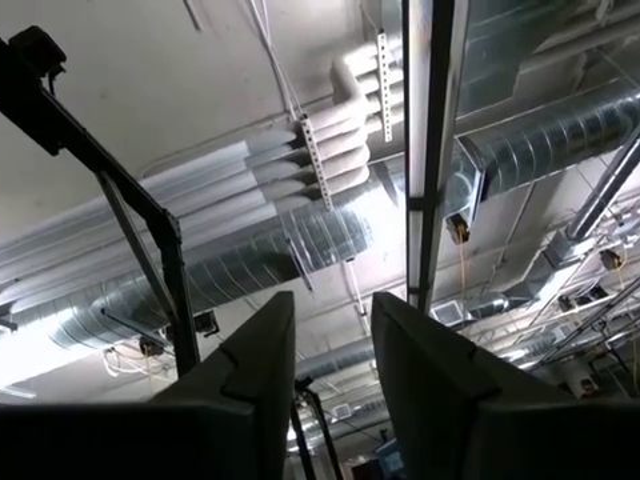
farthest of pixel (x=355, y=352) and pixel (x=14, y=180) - Pixel (x=355, y=352)
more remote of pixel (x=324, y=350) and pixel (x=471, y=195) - Pixel (x=324, y=350)
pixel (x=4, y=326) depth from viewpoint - 2.49 meters
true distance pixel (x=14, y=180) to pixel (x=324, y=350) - 3.99 meters
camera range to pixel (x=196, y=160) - 2.02 meters
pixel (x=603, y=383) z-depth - 6.02 meters
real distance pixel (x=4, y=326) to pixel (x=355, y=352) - 3.70 meters
